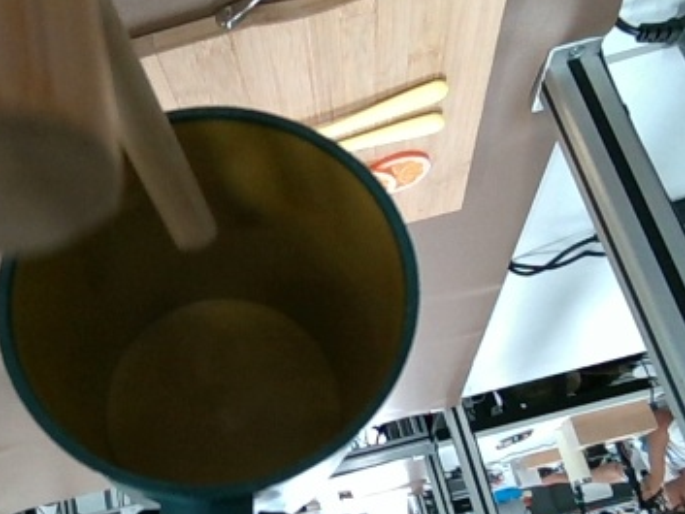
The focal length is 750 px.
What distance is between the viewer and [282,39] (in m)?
0.467

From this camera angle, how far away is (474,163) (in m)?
0.712

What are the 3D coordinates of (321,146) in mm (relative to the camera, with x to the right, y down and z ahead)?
(-5, -22, 153)

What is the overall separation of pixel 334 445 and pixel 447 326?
41.30 inches

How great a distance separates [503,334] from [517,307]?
0.451 feet

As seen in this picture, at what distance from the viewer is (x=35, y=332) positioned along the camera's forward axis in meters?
0.143

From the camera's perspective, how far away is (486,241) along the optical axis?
897mm

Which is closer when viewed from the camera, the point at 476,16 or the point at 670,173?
the point at 476,16

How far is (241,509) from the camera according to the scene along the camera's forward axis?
134 millimetres

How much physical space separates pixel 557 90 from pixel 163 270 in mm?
473

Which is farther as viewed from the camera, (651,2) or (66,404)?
(651,2)

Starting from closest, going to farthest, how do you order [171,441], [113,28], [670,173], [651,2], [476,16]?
1. [113,28]
2. [171,441]
3. [476,16]
4. [651,2]
5. [670,173]

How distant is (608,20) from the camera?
56.8 centimetres

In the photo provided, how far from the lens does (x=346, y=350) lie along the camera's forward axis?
0.183 metres

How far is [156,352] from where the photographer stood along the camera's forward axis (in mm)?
193

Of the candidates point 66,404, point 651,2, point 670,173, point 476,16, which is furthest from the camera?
point 670,173

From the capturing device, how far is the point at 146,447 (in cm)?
17.9

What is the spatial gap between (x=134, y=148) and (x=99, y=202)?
0.063 meters

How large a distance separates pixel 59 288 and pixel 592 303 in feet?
3.970

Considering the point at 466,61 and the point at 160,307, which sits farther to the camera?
the point at 466,61

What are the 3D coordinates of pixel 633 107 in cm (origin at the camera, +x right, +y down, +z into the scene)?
(26.1, -13.4, 72.1)

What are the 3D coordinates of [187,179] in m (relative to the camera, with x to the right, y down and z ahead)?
(-0.031, -0.015, 0.146)

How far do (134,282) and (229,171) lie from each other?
40 millimetres
